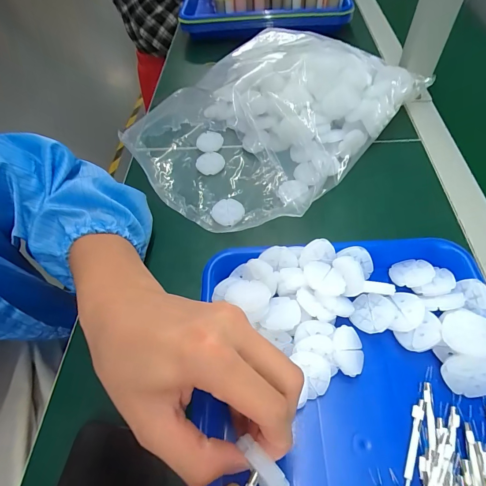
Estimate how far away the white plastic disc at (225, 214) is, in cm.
36.8
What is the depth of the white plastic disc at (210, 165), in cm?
42.6
